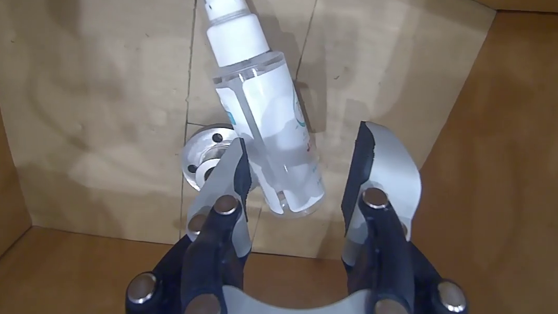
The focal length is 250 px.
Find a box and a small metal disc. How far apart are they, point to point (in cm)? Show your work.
Box: pixel (552, 88), depth ≈ 11.4 cm
Small metal disc: pixel (201, 154), depth ≈ 16.6 cm
Offset in the image plane ≈ 19.4 cm
Depth offset = 16.6 - 11.4 = 5.2 cm
Straight-line distance = √(offset in the image plane² + depth offset²) = √(19.4² + 5.2²) = 20.1 cm
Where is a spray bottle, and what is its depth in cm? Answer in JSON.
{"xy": [270, 123], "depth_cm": 12.5}
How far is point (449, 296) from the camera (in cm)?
6.5
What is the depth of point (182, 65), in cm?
14.9
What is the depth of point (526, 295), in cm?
11.4
